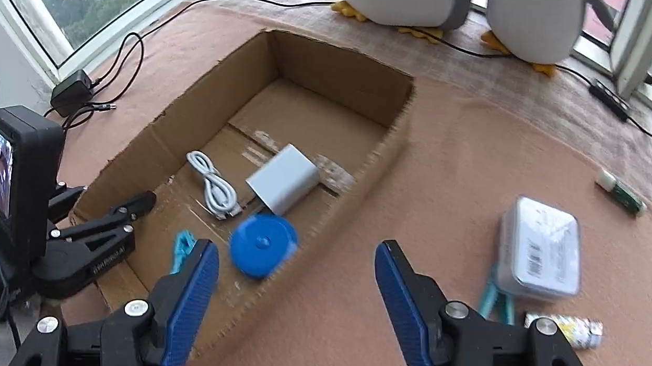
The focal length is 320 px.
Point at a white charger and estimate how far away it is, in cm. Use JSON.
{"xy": [289, 175], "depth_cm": 24.3}
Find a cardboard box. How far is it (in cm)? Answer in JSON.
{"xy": [283, 88], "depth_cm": 33.1}
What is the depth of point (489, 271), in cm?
20.0
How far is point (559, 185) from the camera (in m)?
0.219
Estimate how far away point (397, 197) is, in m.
0.248
